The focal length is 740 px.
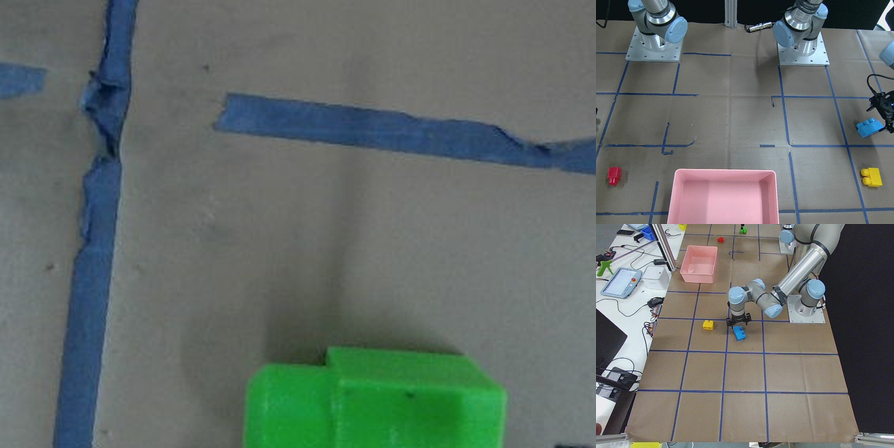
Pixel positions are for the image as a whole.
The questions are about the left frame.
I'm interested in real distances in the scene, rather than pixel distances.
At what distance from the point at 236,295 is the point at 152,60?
0.065m

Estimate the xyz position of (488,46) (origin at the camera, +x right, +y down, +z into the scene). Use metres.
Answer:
(0.050, -0.046, 0.191)

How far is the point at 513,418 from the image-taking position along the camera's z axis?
0.660ft

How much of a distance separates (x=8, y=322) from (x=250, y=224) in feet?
0.226

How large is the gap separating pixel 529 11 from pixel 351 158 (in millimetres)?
59

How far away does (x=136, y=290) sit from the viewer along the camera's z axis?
193 mm

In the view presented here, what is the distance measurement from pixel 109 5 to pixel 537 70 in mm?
112

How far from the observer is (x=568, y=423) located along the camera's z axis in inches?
7.96

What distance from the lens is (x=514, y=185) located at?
195 mm

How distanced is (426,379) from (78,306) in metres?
0.091

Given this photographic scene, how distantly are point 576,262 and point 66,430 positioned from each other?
0.142m

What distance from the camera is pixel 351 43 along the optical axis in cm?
19.0

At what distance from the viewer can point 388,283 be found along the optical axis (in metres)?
0.196

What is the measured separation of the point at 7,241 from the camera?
0.190 m

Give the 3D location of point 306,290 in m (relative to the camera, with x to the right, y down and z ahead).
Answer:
(0.002, 0.018, 0.195)

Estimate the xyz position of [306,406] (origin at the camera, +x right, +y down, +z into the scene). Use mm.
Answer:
(2, 41, 169)

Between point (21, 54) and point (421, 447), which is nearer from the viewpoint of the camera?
point (421, 447)

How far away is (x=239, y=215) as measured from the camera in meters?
0.192

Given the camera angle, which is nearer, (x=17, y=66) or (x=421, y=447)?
(x=421, y=447)

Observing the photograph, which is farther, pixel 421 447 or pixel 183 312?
pixel 183 312

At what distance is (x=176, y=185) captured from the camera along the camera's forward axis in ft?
0.626
